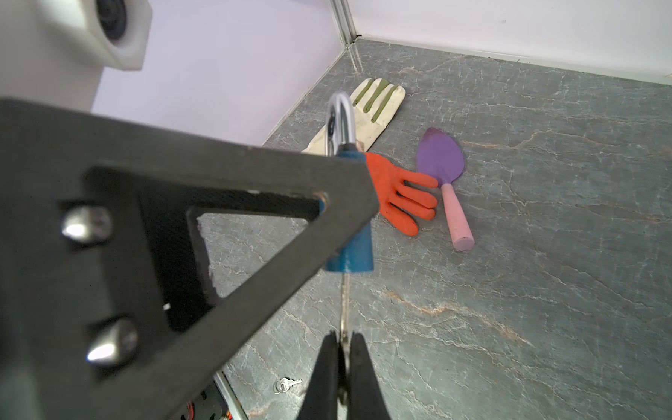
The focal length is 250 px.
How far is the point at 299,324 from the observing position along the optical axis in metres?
0.389

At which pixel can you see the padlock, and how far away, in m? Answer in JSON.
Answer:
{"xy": [357, 253], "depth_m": 0.075}

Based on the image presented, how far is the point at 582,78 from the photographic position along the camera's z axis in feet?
1.298

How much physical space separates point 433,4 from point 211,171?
0.649 meters

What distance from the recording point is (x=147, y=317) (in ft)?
0.180

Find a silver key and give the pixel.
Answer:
(345, 303)

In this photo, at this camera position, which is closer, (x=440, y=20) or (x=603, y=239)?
(x=603, y=239)

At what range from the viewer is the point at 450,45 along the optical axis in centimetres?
54.1

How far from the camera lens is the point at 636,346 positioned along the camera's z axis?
9.88 inches

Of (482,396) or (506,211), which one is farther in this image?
(506,211)

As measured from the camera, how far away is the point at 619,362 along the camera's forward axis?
25.0cm

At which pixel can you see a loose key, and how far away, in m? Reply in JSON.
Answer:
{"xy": [284, 384], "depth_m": 0.358}

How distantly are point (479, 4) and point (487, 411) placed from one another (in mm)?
605

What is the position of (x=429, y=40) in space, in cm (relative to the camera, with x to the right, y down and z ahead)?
(21.5, -36.3, 56.8)

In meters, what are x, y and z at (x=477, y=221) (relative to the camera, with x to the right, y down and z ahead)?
(0.203, 0.016, 0.359)

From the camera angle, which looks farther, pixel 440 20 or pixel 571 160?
pixel 440 20

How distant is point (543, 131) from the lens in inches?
15.04

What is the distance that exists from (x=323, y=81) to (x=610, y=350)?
677 mm

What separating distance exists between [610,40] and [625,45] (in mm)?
20

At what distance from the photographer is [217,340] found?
0.053 metres
